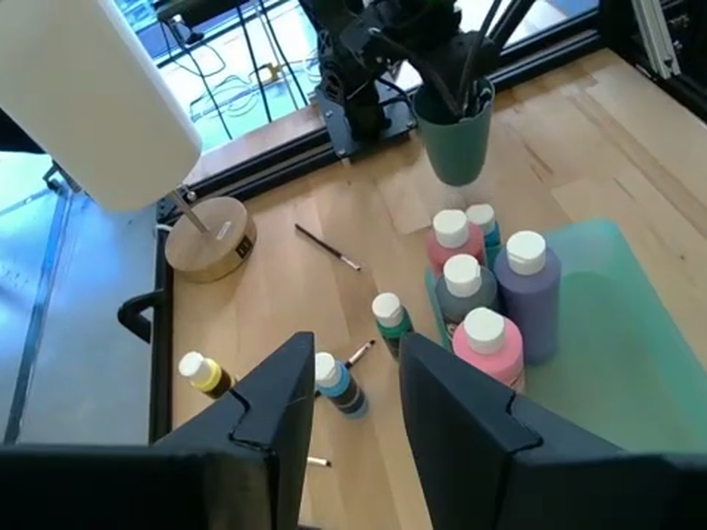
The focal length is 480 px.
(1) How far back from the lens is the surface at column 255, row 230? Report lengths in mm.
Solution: 706 mm
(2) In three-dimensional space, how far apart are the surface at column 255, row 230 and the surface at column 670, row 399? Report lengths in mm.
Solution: 529 mm
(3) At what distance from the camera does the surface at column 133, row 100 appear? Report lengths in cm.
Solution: 47.1 cm
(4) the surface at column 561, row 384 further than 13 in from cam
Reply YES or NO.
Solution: YES
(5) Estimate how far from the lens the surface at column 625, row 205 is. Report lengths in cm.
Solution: 55.6 cm
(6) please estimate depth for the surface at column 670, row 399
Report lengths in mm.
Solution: 431 mm
